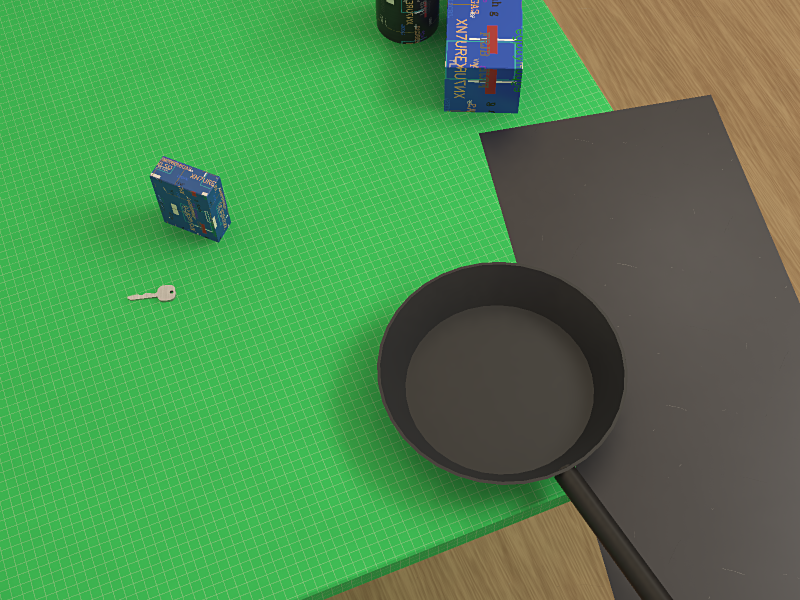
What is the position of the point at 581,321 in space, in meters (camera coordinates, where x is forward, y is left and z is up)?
(1.200, -0.182, -0.022)

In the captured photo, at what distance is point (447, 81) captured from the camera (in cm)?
132.4

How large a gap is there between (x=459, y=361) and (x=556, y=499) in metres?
0.168

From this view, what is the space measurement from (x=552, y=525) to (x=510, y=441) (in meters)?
0.630

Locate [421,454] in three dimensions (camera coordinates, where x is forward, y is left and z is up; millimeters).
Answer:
(1107, -20, -142)

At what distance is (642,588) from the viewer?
1.018 metres

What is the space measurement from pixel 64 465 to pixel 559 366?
493mm

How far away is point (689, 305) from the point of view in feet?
4.050

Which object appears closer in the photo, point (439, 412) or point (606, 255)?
point (439, 412)

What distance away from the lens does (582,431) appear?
1160mm

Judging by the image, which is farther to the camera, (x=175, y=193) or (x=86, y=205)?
(x=86, y=205)

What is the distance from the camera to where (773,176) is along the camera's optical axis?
6.742 ft

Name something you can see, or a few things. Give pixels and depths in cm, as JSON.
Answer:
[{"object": "box", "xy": [191, 198], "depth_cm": 122.6}, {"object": "key", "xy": [160, 294], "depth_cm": 124.7}]

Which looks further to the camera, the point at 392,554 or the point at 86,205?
the point at 86,205

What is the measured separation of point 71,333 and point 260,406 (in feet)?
0.709

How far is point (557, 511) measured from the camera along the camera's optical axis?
1755 millimetres

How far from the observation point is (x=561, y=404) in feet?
3.856

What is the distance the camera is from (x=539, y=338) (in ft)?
3.980
